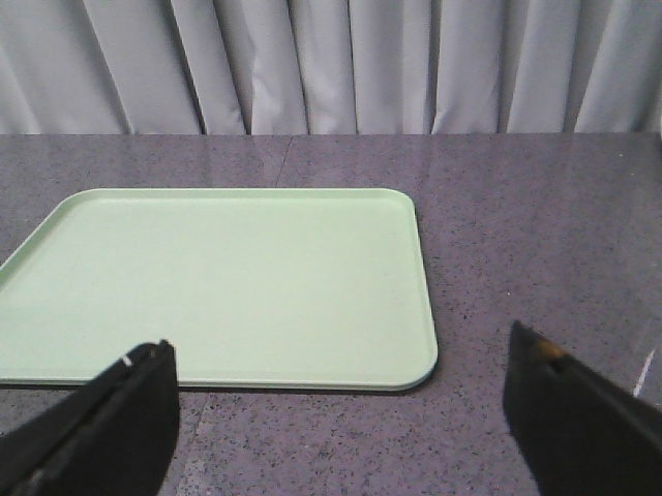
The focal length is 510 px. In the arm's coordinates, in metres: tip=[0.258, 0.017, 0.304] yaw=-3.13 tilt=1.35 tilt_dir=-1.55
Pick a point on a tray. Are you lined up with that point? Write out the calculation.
Tray: pixel (274, 288)
Where the gripper would land if lowered vertically: below the image
Error right in the image ~ -0.064 m
Error up in the image ~ 0.262 m
Image right, in the arm's axes = (cos(yaw), sin(yaw)) = (cos(-3.13), sin(-3.13)) = (-1.000, -0.012)
Image up, in the arm's axes = (-sin(yaw), cos(yaw)) = (0.012, -1.000)
Move = error right * image right + error up * image up = -0.064 * (-1.000, -0.012) + 0.262 * (0.012, -1.000) = (0.067, -0.261) m
Target = tip + move = (0.258, 0.017) + (0.067, -0.261) = (0.325, -0.244) m
Distance to move = sqrt(0.067**2 + (-0.261)**2) = 0.269 m
Lined up (within 0.02 m)? 0.269 >= 0.02, so no
